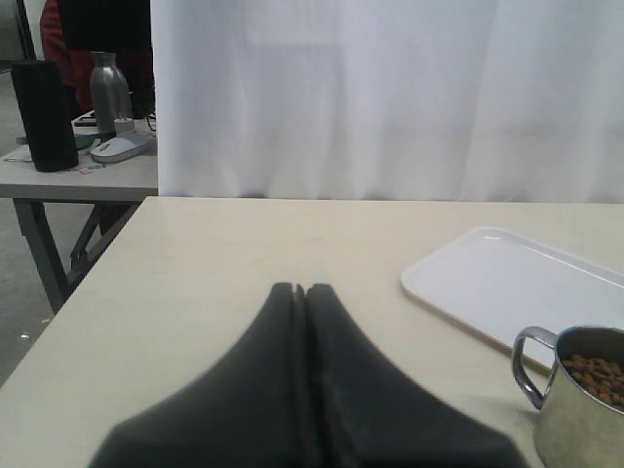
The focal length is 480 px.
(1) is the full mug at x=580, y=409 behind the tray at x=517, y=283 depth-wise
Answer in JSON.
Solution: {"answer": false}
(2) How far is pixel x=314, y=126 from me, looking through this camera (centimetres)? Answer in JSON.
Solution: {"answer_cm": 67.8}
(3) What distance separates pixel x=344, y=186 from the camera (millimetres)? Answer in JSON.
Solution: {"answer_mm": 723}
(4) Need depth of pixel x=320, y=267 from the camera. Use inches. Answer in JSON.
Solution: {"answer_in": 21.8}
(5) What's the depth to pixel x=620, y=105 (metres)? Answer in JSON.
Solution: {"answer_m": 0.645}
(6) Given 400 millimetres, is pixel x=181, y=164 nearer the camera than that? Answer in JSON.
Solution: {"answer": false}
